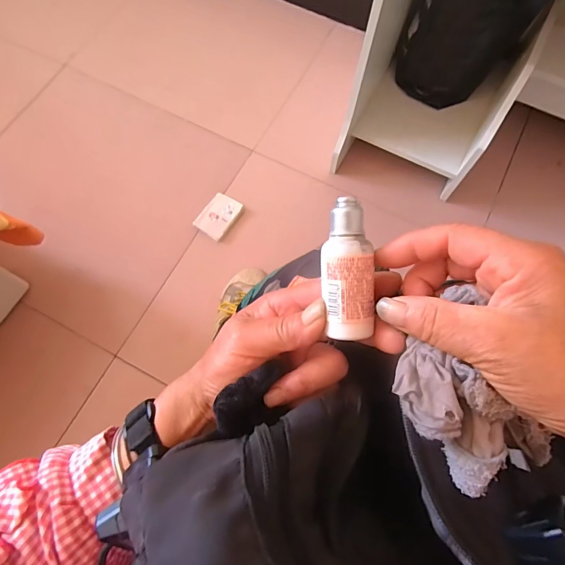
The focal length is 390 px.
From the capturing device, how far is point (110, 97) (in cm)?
102.2

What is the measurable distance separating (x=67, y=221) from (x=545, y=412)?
43.41 inches

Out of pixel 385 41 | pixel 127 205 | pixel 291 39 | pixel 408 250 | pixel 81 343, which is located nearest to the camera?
pixel 408 250

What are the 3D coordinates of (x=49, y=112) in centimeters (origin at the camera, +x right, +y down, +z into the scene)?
(-59.5, -43.2, 98.9)

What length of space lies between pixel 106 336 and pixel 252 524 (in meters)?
0.964

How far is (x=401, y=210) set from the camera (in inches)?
39.20

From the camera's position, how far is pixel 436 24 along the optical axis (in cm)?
78.7

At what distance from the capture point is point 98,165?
1035 millimetres

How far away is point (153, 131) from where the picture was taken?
1065 millimetres

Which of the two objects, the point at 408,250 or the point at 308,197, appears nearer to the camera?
the point at 408,250

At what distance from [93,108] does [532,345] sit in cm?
114.1

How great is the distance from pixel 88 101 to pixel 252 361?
104.9 centimetres

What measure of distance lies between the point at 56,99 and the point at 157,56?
0.324 metres

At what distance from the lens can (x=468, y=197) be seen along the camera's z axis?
974mm

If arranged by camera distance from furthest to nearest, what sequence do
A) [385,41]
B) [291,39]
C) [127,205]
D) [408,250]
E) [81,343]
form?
[291,39] > [127,205] > [81,343] > [385,41] > [408,250]

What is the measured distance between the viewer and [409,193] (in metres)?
0.977

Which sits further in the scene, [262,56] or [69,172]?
[262,56]

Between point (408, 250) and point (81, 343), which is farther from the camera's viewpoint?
point (81, 343)

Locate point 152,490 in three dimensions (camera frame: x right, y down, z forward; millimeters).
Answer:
(-59, 94, 173)

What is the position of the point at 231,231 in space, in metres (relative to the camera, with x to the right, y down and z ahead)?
(-0.121, -0.121, 0.923)

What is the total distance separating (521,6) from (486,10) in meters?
0.055

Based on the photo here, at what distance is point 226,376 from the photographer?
0.239m

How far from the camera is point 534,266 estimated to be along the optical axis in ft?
0.561
